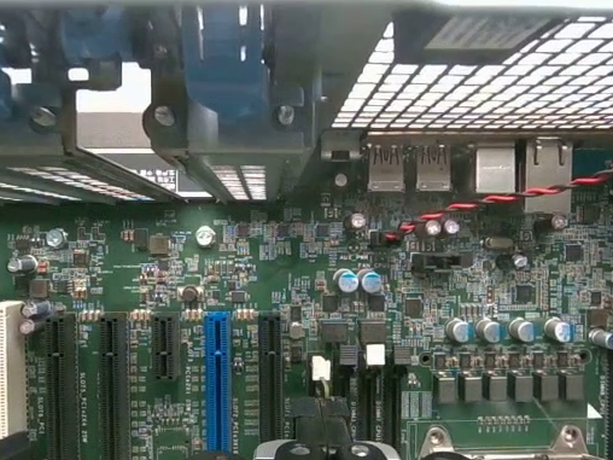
### How much is the distance from the motherboard @ (263,266) to pixel (343,149)? Roughly is fine.
Approximately 57 millimetres.

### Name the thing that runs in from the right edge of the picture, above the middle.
It is a twisted red and black cable.

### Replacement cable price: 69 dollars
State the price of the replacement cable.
69 dollars

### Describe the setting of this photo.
It is the inside of an open computer case.

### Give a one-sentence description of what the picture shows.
A close view of a green circuit board with expansion slots, capacitors and metal ports, with a twisted red and black cable plugged into it and a perforated metal panel at the top.

### Which is farther out, pixel (190,273) or pixel (466,135)?
Pixel (190,273) is farther.

### What's the range from the camera to the motherboard @ (263,266)? Roughly is fine.
Approximately 191 millimetres.

### What is the depth value of pixel (97,285)? Roughly is fine.
185 millimetres.

